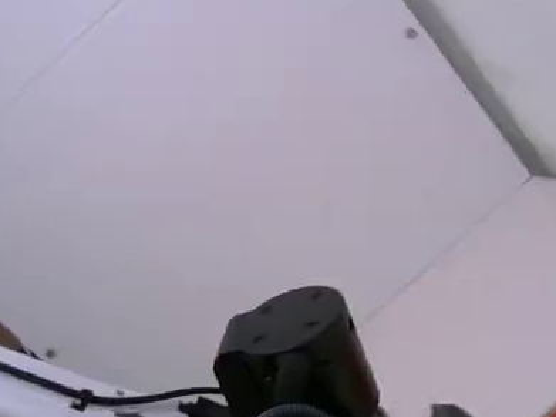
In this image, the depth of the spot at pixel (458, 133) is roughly 87.4 centimetres.
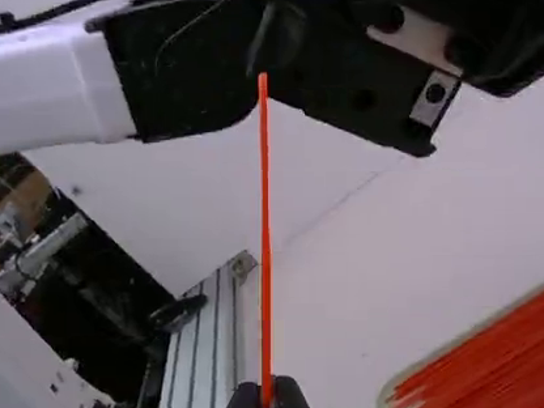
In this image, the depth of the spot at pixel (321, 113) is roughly 15.0 centimetres.
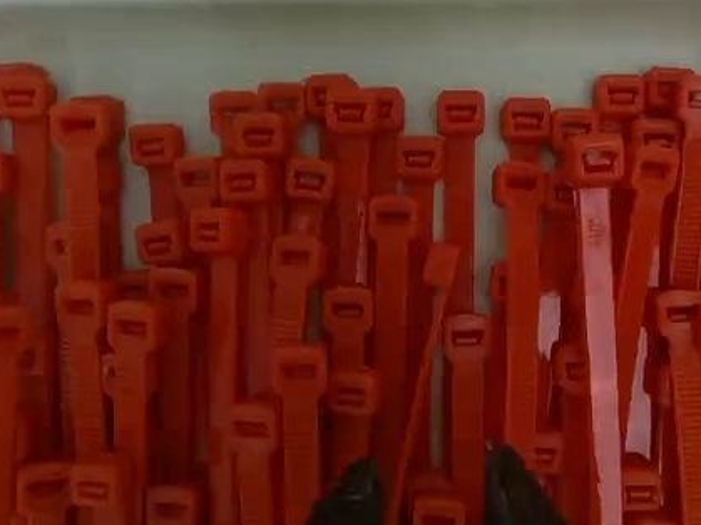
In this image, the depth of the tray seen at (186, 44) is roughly 13.2 centimetres.
